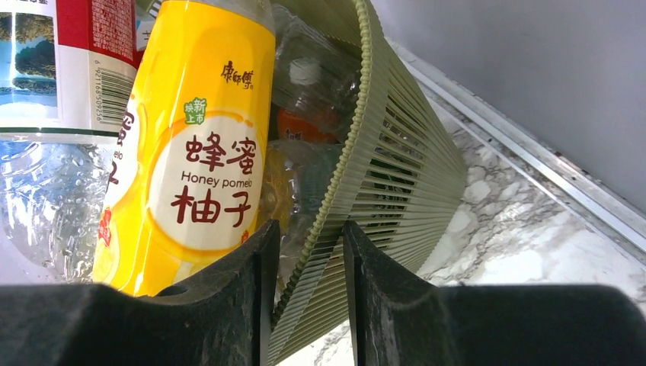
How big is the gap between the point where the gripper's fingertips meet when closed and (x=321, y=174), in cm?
3.1

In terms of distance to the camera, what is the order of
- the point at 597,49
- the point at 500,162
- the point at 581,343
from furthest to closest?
the point at 500,162 → the point at 597,49 → the point at 581,343

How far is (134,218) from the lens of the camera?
121mm

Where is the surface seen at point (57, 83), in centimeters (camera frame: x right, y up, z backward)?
(-11.2, 4.2, -13.6)

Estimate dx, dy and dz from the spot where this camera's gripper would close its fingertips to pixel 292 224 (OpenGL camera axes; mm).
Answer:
(-10, -1, -13)

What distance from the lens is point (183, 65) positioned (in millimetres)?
117

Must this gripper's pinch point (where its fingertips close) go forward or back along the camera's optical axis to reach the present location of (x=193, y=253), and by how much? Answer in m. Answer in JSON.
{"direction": "back", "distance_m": 0.025}

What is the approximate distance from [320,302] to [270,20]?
5.01 inches

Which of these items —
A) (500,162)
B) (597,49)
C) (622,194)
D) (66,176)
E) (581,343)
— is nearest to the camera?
(581,343)

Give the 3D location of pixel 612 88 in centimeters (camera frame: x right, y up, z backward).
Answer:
(20.1, 6.8, -22.8)

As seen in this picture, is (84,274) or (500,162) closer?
(84,274)

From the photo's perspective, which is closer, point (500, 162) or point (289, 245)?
point (289, 245)

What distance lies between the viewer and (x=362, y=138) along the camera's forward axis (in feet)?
0.40

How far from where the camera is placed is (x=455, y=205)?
1.170 ft

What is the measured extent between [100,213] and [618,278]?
413 millimetres

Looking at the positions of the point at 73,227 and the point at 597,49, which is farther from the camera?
the point at 597,49

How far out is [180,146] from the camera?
11.9 cm

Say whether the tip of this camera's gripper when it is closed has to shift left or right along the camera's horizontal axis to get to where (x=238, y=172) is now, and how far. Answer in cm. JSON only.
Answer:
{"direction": "left", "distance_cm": 2.7}

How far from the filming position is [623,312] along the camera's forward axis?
33mm

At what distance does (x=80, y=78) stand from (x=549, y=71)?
1.033 ft

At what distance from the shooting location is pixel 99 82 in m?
0.15

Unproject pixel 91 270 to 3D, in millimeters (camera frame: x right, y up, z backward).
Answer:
(-105, -38, -146)

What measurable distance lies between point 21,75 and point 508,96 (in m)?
0.39

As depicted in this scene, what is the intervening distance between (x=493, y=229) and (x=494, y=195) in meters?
0.04

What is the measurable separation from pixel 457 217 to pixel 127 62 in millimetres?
352

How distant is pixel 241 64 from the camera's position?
12.4 centimetres

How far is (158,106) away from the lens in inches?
4.71
